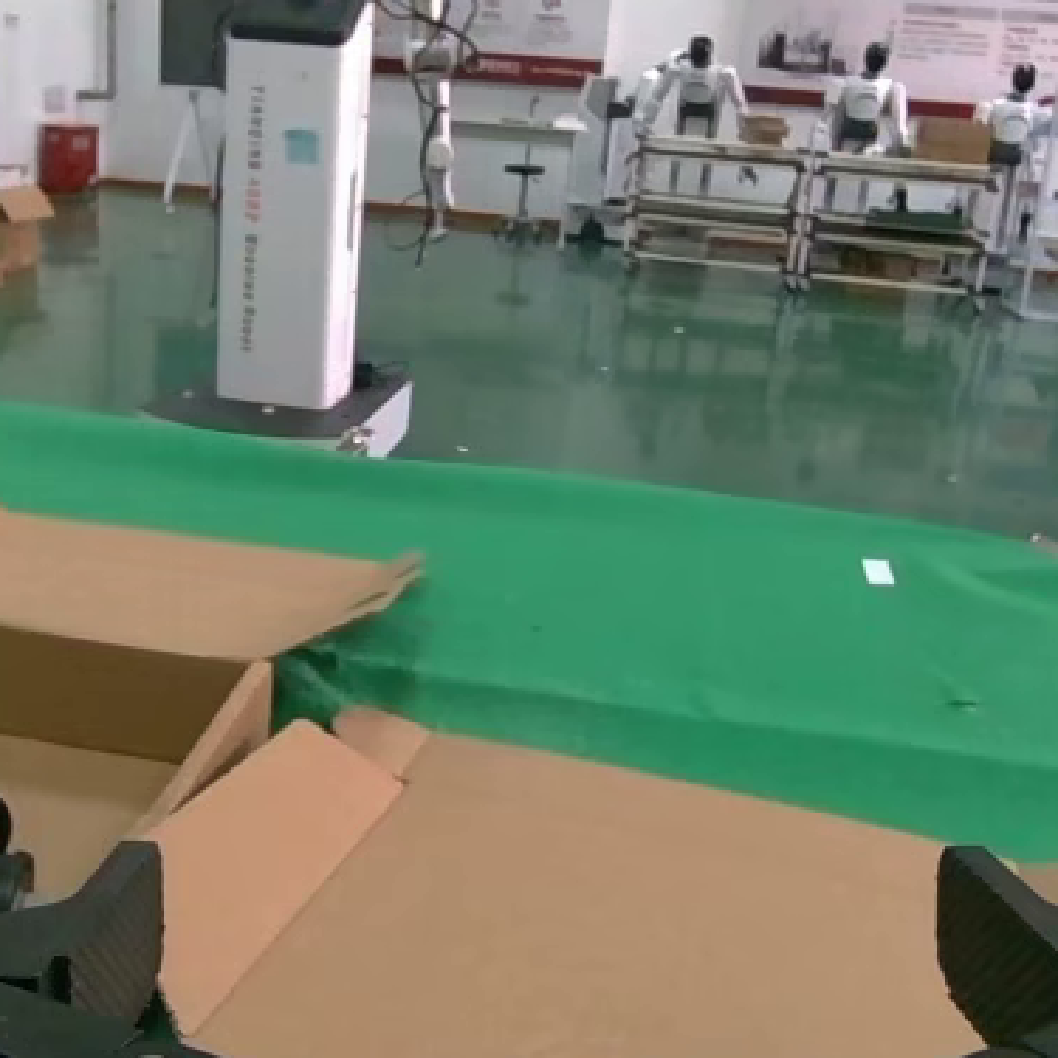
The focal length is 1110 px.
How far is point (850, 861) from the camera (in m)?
0.414
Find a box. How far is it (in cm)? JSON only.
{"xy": [946, 139], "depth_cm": 623.1}
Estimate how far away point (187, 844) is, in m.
0.329
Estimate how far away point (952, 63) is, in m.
6.393
